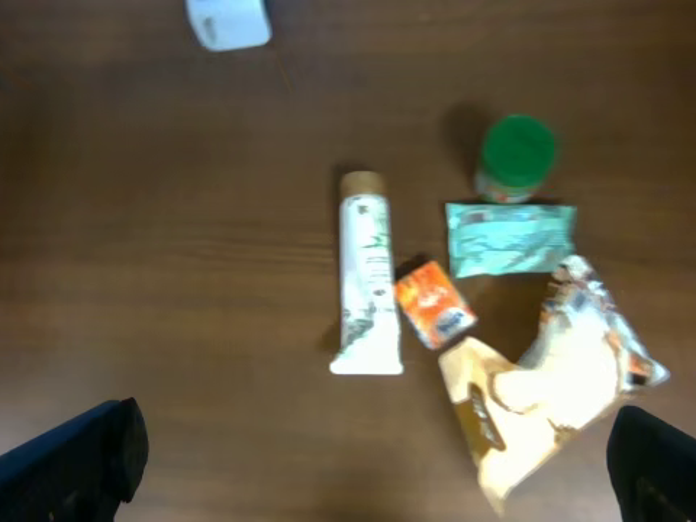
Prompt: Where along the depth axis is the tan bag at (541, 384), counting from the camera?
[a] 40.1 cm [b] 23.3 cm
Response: a

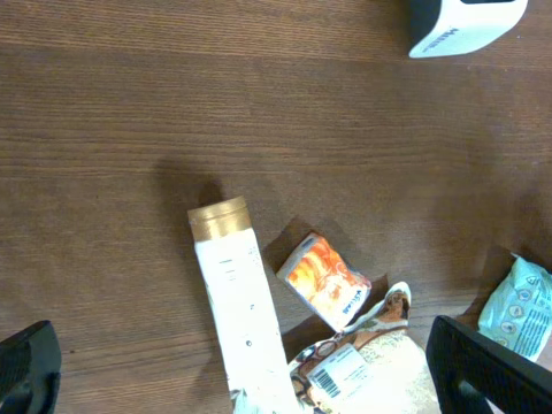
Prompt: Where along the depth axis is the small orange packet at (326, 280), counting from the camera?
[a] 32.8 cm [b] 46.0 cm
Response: a

